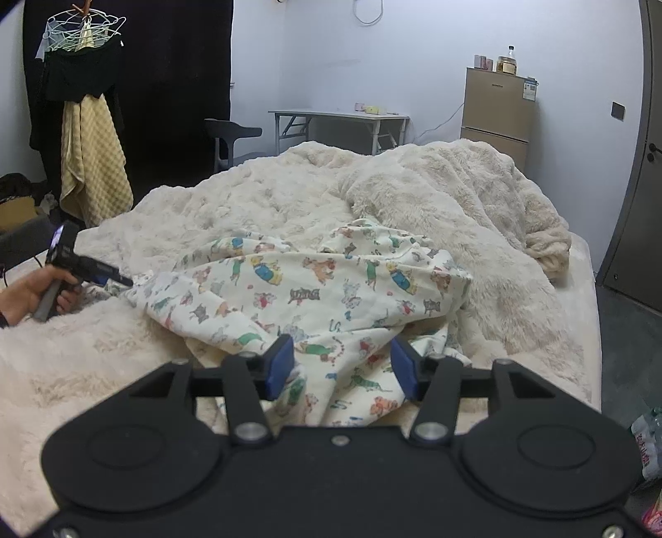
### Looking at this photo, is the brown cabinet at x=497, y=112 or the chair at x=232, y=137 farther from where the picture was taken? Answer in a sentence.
I think the chair.

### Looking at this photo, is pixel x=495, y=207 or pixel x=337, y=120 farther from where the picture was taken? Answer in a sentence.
Pixel x=337, y=120 lies farther out.

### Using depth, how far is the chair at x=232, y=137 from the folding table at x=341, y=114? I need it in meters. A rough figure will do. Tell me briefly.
Looks like 0.7 m.

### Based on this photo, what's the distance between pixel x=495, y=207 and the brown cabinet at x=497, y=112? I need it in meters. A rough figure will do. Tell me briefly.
roughly 1.1 m

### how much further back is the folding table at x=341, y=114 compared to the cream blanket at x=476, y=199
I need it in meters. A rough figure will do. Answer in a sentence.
The folding table at x=341, y=114 sits 1.3 m further back.

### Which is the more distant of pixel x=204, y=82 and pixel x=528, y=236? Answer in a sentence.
My answer is pixel x=204, y=82.

